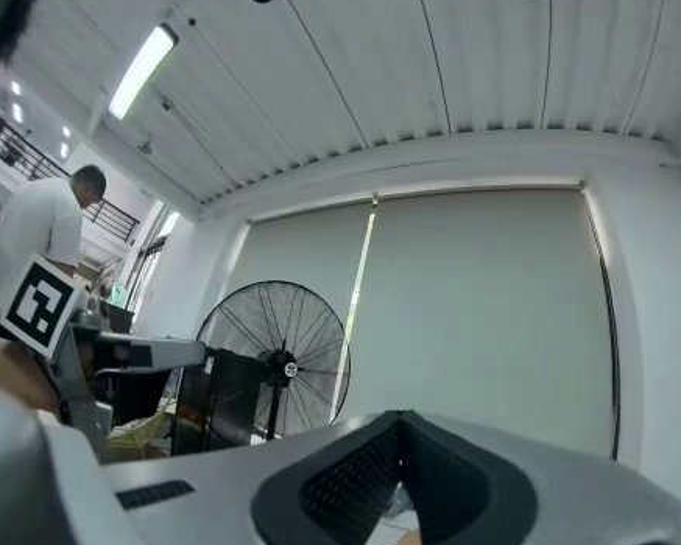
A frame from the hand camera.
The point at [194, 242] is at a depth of 138.2 in.
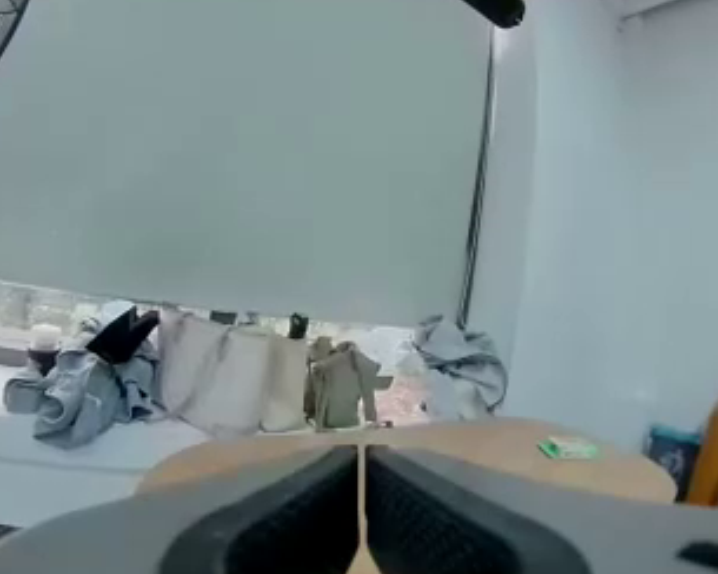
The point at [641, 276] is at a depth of 65.4 in.
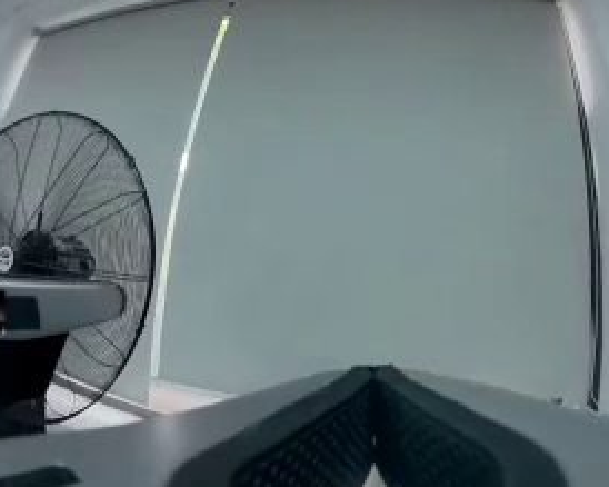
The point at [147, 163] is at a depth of 61.5 in.
